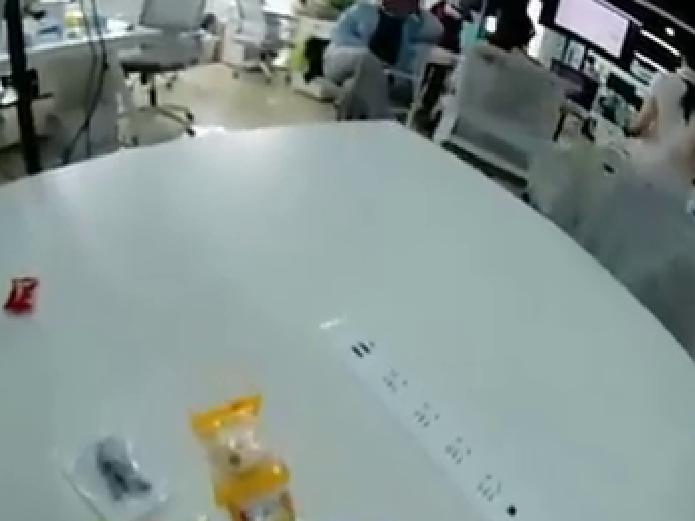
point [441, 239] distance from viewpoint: 0.598 m
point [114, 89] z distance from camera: 1.951 m
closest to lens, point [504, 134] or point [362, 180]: point [362, 180]
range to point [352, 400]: 0.340 m
